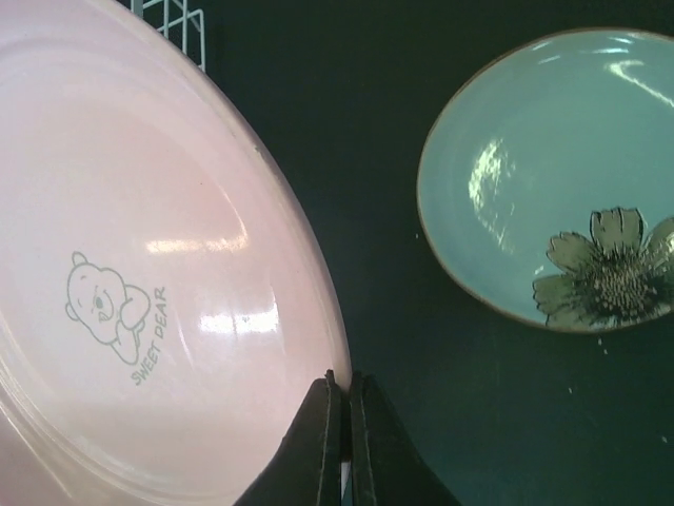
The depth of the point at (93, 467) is 16.7 cm.
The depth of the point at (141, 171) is 12.8 cm.
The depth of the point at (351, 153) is 36.4 cm.
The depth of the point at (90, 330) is 15.3 cm.
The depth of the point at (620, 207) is 26.6 cm.
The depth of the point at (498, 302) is 28.6 cm.
